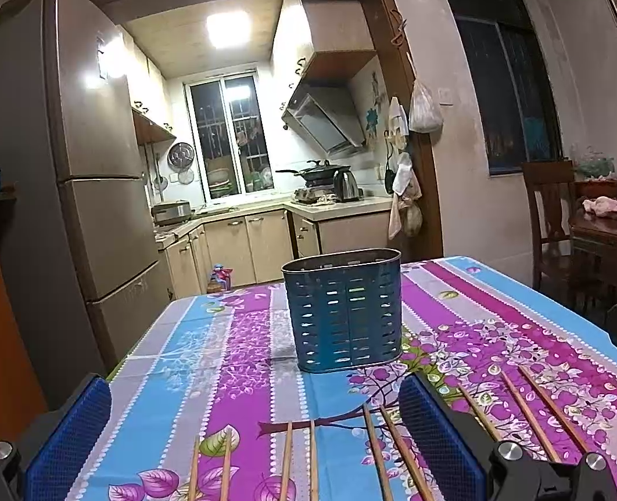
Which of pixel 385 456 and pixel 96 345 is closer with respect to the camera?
pixel 385 456

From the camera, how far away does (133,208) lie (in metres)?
1.201

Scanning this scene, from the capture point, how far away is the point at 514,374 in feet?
1.229

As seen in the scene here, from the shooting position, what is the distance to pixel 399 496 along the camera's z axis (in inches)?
9.53

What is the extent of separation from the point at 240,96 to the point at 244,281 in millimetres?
2001

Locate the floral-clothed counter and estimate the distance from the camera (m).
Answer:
(242, 374), 0.481 m

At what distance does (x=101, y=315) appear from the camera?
872 millimetres

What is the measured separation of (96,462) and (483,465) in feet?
1.308

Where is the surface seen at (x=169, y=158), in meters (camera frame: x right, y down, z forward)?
(-1.416, -0.975, 3.438)

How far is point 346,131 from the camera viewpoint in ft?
8.081

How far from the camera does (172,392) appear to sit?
442 millimetres

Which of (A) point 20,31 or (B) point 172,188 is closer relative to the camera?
(A) point 20,31

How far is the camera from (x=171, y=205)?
9.849 ft

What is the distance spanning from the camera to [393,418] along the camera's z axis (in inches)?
13.69

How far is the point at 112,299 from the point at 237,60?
124.99 inches

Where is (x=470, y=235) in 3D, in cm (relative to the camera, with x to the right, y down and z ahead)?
(85.6, -8.4, 175.1)

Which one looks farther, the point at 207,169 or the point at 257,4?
the point at 207,169

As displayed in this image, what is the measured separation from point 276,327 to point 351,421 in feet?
0.981
